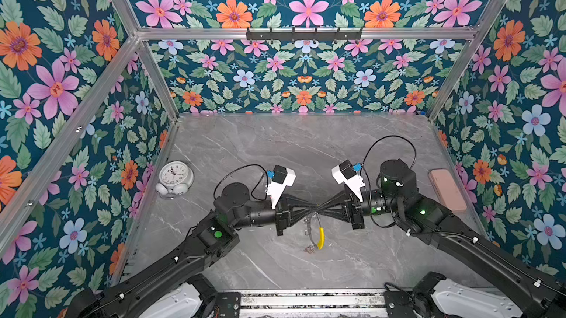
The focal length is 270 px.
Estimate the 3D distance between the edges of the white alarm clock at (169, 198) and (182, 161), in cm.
13.7
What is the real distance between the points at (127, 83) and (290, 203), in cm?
72.9
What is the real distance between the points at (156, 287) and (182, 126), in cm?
84.3
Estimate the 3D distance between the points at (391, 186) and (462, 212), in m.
0.542
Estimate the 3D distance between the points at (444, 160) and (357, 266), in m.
0.612
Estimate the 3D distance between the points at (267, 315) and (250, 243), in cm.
20.7
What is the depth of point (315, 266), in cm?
83.1
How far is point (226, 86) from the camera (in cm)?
115.3
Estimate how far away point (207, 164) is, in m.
1.068
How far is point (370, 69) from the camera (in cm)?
109.5
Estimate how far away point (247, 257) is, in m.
0.847
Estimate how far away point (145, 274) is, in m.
0.469
